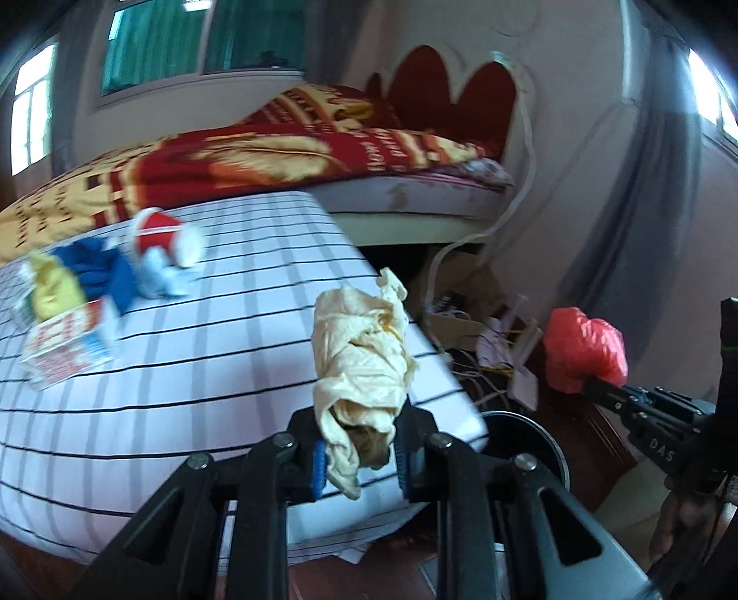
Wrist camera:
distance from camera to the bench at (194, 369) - 7.0 inches
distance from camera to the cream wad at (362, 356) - 3.8 inches
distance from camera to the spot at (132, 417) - 5.3 inches
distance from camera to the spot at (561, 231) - 27.3 inches
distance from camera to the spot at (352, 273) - 11.6 inches
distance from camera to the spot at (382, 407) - 3.5 inches
